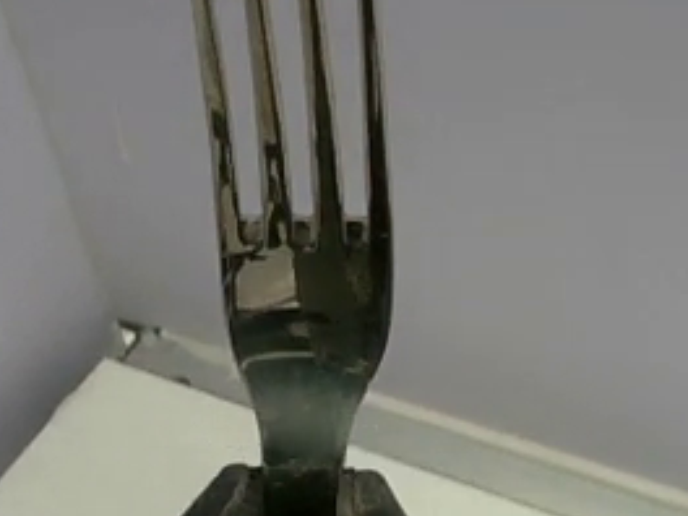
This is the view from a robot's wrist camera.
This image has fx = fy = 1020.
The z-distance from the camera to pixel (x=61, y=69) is 433 mm.
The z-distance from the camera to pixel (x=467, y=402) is 445 mm.
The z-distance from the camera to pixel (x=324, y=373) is 142 mm.
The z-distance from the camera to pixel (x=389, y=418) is 460 mm.
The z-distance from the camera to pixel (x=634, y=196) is 338 mm.
